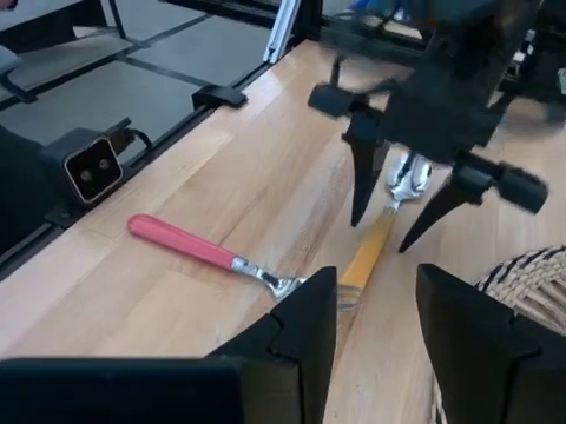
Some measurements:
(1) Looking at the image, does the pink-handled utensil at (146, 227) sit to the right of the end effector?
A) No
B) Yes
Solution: A) No
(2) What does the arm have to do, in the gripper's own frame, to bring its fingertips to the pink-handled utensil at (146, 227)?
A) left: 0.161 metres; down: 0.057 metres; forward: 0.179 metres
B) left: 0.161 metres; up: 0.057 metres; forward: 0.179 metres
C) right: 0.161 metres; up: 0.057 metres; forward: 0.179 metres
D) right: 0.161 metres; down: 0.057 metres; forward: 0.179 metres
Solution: A) left: 0.161 metres; down: 0.057 metres; forward: 0.179 metres
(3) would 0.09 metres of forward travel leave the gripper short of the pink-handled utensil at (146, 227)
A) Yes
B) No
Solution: A) Yes
